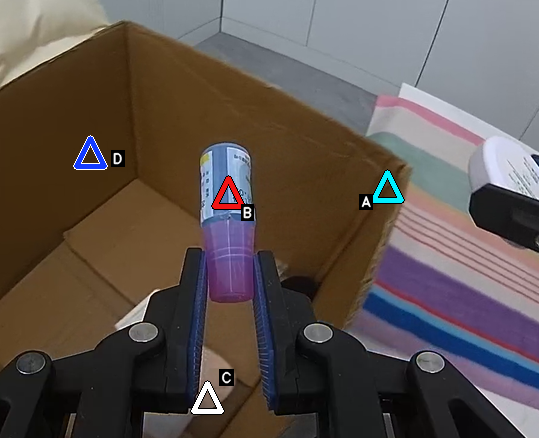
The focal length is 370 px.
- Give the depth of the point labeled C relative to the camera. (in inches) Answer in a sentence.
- It's roughly 11.9 inches from the lens.
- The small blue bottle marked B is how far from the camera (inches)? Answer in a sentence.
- It's 5.0 inches away.
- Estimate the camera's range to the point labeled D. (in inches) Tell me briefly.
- Depth: 13.5 inches.
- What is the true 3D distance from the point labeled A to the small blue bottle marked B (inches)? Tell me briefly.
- 6.4 inches
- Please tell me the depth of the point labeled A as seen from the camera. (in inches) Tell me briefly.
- 10.1 inches or so.
